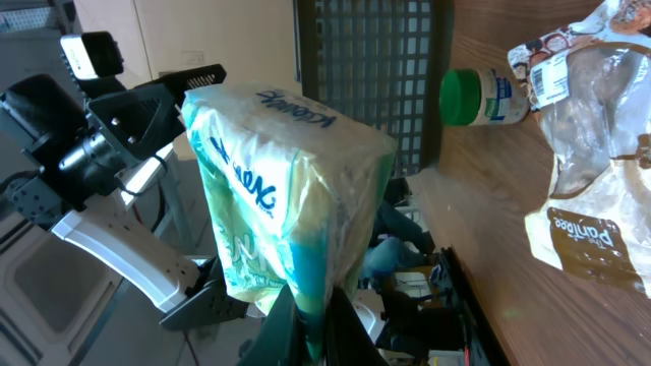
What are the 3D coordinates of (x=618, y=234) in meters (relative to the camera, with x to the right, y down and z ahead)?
(0.214, 0.038, 0.236)

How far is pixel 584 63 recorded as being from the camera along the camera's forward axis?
10.06 inches

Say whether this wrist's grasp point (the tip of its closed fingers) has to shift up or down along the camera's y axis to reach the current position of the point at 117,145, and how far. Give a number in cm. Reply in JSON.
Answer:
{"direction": "up", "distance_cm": 6.5}

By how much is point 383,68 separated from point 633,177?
0.429 m

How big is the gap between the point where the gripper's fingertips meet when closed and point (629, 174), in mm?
257

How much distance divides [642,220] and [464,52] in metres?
0.395

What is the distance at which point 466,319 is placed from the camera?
498mm

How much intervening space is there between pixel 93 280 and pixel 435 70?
8.680 feet

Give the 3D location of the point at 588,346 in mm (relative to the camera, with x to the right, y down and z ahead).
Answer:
(243, 151, 299)

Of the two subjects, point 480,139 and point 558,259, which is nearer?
point 558,259

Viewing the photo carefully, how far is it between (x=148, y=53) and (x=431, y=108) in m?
0.870

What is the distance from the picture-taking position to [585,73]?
25.5 cm

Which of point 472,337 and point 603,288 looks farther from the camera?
point 472,337

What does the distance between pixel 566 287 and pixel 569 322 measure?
0.114ft

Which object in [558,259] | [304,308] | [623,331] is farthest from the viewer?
[558,259]

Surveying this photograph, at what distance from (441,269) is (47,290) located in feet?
7.663

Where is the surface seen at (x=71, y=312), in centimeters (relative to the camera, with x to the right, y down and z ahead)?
(-160.5, 83.8, 208.9)

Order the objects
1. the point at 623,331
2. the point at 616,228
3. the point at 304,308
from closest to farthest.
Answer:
the point at 304,308 → the point at 616,228 → the point at 623,331

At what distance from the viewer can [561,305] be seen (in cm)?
33.2

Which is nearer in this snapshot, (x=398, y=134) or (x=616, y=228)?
(x=616, y=228)

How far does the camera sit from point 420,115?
63.7cm

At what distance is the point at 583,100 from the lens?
260mm

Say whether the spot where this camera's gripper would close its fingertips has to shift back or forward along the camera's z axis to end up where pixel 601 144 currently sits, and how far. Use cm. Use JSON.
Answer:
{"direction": "forward", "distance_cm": 15.8}

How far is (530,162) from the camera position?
374mm

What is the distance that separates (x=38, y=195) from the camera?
325 millimetres

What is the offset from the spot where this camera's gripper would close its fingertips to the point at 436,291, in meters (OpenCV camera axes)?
(0.212, 0.168, 0.514)

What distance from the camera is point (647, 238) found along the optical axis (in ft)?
0.724
